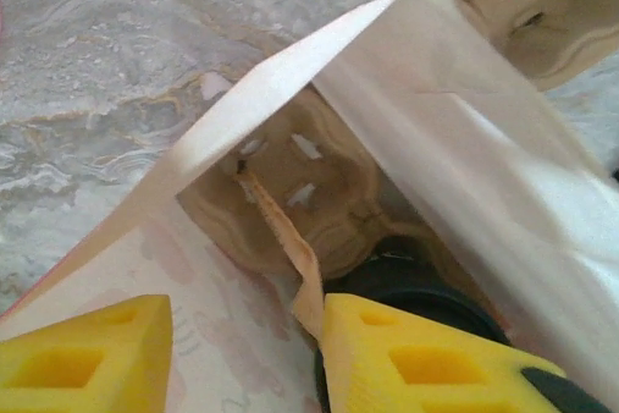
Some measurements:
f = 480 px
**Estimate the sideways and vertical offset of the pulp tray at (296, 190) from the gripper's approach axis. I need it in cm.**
3.4cm to the right and 10.0cm down

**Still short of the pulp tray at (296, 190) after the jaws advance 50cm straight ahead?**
No

